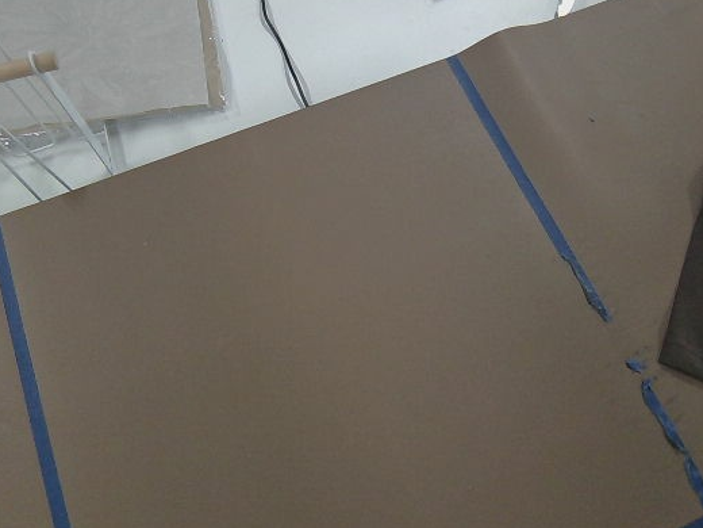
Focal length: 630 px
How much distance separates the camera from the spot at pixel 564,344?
46.4cm.
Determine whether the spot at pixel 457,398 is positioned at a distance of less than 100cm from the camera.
Yes.
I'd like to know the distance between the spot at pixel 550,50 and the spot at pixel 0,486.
54.7cm.
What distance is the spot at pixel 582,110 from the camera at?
53.0cm.
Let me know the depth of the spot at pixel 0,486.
42.5cm.
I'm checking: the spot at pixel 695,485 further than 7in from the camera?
Yes.
